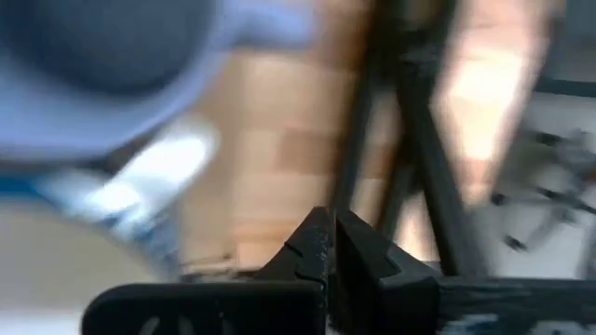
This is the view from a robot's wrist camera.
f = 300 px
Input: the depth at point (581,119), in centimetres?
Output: The camera is 147.6 centimetres from point (581,119).
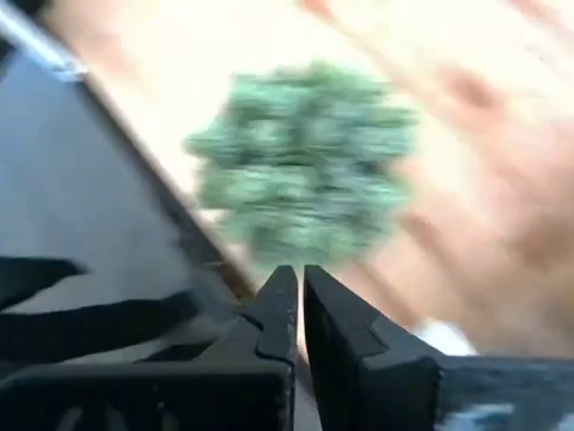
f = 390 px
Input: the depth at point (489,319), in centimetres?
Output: The camera is 30.4 centimetres from point (489,319).
